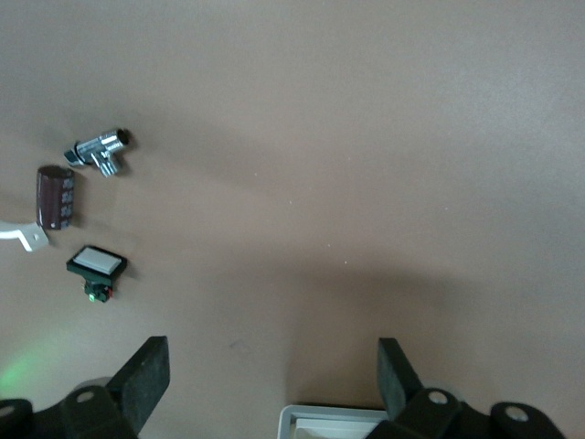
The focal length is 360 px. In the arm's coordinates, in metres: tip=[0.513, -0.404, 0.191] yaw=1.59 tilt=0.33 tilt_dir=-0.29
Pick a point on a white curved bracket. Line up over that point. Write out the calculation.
White curved bracket: at (31, 235)
Going straight down, the gripper lands at: (304, 209)
Error right in the image ~ -0.291 m
Error up in the image ~ -0.031 m
Image right, in the arm's axes = (cos(yaw), sin(yaw)) = (cos(1.59), sin(1.59)) = (-0.019, 1.000)
Image up, in the arm's axes = (-sin(yaw), cos(yaw)) = (-1.000, -0.019)
Move = error right * image right + error up * image up = -0.291 * (-0.019, 1.000) + (-0.031) * (-1.000, -0.019) = (0.037, -0.290) m
Goal = tip + move = (0.513, -0.404) + (0.037, -0.290) = (0.550, -0.694) m
Length of the move = sqrt(0.037**2 + (-0.290)**2) = 0.292 m
Lined up before the move (within 0.02 m)? 0.292 >= 0.02, so no
